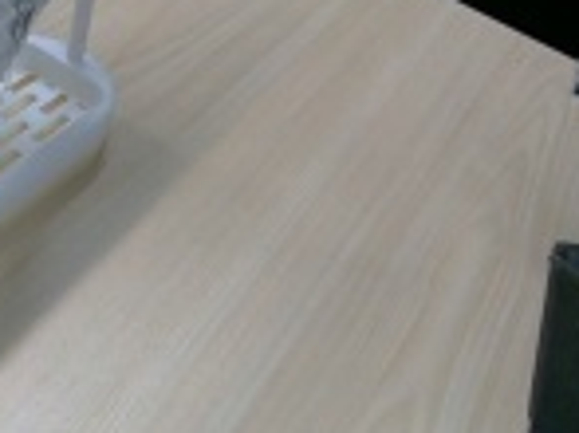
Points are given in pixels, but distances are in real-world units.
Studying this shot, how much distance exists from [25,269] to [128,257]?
0.041m

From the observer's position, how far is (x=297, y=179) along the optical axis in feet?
1.299

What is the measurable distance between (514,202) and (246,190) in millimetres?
138

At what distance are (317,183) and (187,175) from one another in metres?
0.062

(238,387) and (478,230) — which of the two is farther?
(478,230)

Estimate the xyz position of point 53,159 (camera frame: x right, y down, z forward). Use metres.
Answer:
(-0.092, -0.022, 0.323)

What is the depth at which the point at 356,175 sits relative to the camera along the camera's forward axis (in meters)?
0.411

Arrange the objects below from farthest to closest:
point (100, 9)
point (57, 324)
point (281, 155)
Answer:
point (100, 9), point (281, 155), point (57, 324)

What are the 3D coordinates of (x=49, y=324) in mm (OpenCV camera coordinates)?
(-86, 39, 298)

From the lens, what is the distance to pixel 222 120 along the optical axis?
0.408 m

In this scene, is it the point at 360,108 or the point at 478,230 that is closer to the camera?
the point at 478,230

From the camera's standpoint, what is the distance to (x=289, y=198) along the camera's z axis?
15.19 inches

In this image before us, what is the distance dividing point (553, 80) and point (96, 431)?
365 millimetres

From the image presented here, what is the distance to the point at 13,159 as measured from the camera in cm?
33.1

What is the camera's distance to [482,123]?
476 millimetres

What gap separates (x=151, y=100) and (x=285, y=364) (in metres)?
0.149

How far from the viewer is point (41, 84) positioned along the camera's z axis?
0.366 meters

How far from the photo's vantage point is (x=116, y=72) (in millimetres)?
407

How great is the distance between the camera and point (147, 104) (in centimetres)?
39.8

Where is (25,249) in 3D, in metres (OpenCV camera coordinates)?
(-0.101, 0.013, 0.317)

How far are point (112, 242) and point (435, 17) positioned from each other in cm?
29.0

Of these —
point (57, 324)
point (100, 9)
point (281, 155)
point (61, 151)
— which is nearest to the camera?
point (57, 324)

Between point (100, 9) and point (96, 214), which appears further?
point (100, 9)
